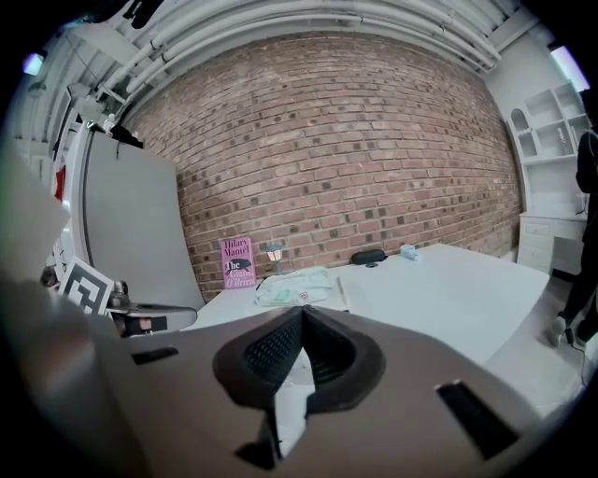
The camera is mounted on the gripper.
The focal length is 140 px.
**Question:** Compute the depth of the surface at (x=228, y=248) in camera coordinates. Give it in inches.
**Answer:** 26.3 inches

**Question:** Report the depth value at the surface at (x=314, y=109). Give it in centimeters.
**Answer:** 59.7 centimeters

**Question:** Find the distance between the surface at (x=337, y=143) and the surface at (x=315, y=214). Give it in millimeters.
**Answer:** 380 millimeters

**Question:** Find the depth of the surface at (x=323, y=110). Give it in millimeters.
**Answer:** 595 millimeters

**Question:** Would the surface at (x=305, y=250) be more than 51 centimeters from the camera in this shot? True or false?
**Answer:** true

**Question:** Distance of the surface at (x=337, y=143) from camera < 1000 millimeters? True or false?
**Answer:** true

